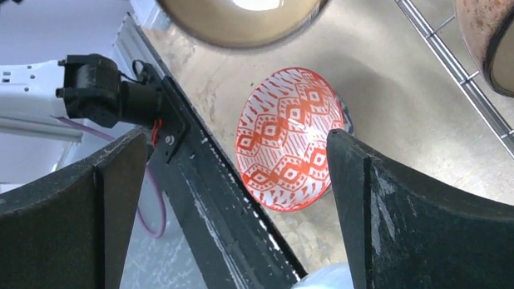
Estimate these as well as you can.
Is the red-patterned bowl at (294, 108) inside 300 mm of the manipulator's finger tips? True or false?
True.

